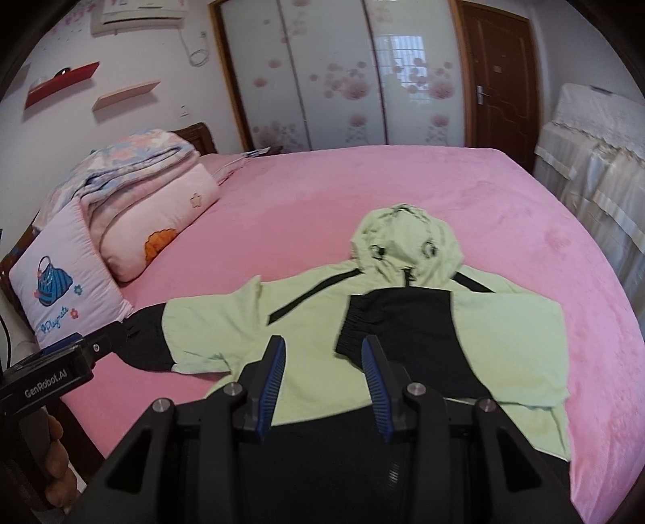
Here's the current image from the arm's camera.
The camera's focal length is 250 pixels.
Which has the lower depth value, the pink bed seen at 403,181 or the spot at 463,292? the spot at 463,292
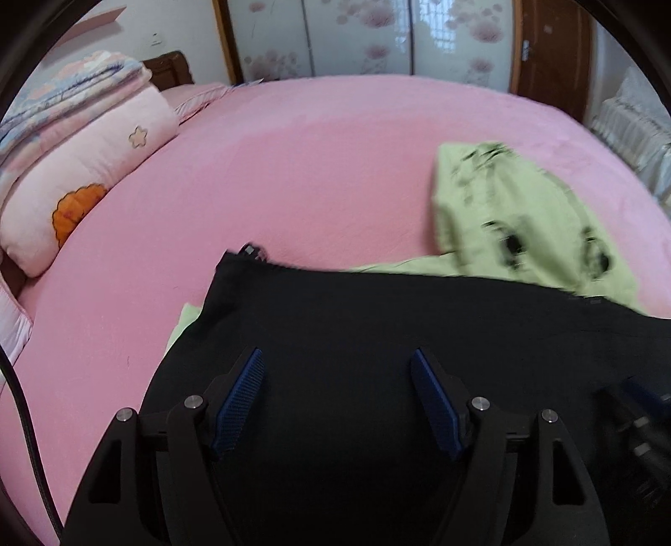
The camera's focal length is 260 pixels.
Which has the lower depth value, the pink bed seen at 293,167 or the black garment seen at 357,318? the black garment
